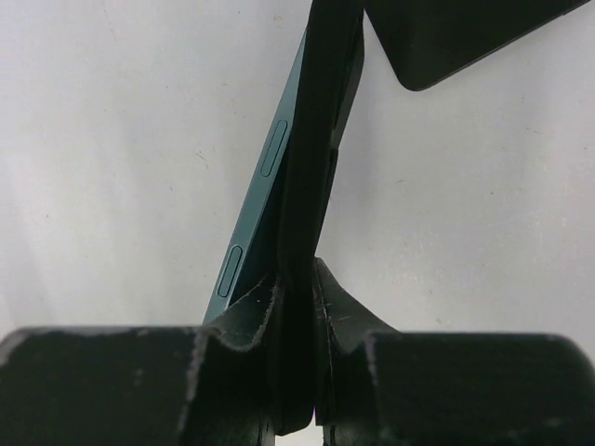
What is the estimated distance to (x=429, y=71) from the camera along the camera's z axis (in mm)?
208

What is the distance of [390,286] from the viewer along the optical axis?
0.251 meters

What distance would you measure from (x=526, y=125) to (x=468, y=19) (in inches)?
2.62

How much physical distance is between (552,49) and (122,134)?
0.302 meters

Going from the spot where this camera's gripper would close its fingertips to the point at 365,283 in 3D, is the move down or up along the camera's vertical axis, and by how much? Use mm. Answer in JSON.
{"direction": "down", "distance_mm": 25}

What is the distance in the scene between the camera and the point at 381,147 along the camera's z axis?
0.760 feet

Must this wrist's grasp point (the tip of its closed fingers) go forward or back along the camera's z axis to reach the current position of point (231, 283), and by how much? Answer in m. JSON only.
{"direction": "back", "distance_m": 0.030}

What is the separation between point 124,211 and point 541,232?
1.032 ft

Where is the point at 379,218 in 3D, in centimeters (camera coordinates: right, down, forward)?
(5.2, -0.4, 24.2)

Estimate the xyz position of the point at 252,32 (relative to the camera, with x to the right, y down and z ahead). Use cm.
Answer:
(-3.3, -12.9, 24.4)

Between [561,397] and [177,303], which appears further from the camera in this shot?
[177,303]

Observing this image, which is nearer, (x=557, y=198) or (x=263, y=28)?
(x=557, y=198)

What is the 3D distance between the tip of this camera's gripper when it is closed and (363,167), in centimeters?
11.2

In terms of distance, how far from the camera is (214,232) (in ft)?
0.953

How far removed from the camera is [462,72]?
20.7 centimetres

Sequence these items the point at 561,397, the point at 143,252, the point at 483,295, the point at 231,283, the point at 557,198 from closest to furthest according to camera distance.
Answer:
the point at 561,397 < the point at 231,283 < the point at 557,198 < the point at 483,295 < the point at 143,252

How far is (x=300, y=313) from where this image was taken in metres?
0.111

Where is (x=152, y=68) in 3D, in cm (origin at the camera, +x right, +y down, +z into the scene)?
(-11.4, -11.9, 27.7)

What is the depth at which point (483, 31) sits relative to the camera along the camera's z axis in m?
0.194

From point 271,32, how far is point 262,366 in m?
0.231

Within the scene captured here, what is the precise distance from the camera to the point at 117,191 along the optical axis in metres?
0.315

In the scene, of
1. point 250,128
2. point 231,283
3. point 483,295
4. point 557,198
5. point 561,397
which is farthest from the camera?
point 250,128

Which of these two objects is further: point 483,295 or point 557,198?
point 483,295

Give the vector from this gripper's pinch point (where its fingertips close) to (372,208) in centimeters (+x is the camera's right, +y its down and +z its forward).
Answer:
(4.8, -2.7, 9.3)

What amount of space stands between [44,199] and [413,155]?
342mm

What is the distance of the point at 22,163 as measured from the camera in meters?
0.349

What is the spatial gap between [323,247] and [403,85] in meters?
0.118
